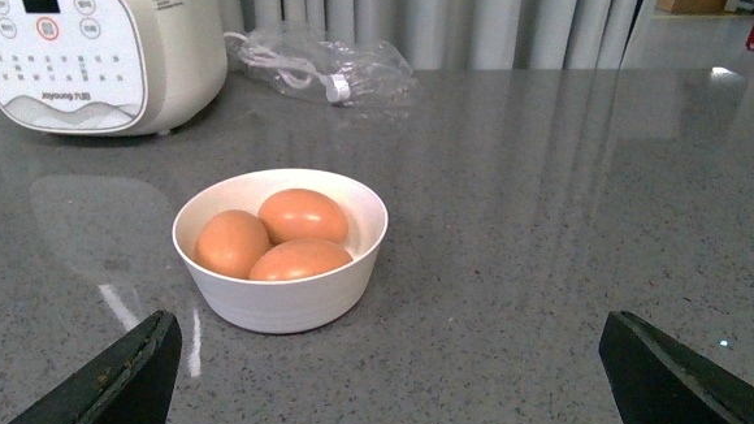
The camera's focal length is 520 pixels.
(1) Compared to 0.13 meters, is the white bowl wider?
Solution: nope
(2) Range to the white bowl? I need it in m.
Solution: 0.250
